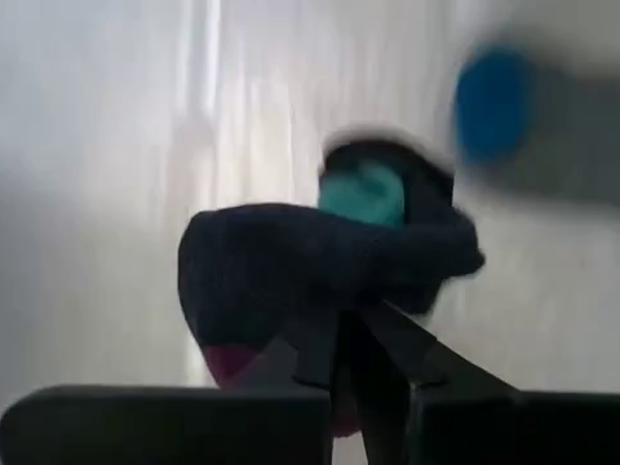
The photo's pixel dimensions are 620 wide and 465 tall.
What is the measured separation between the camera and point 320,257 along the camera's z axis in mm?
100

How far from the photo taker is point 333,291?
0.10m

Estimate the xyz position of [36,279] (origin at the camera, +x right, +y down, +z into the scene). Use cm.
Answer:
(-13.5, 2.3, 19.8)

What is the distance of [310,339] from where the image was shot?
2.92 inches

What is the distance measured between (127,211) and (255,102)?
3.43 inches

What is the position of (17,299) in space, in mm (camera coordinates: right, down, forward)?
(-143, 33, 196)

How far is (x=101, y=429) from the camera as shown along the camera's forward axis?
0.113ft

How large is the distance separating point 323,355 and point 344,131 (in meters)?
0.17

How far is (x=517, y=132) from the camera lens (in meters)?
0.22

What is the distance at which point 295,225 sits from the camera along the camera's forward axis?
0.10m

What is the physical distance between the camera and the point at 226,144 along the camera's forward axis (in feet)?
0.71

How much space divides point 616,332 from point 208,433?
0.23 meters

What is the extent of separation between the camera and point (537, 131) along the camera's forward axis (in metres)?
0.22

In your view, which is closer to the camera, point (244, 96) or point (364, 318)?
point (364, 318)

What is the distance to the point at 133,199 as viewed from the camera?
0.21 m

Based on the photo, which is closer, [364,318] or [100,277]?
[364,318]

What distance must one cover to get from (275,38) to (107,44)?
9.5cm

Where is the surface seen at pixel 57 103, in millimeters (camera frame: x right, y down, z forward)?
(-139, -71, 223)

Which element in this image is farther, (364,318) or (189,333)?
(189,333)

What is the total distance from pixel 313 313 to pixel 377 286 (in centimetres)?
2.0

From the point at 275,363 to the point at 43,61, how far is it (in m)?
0.25
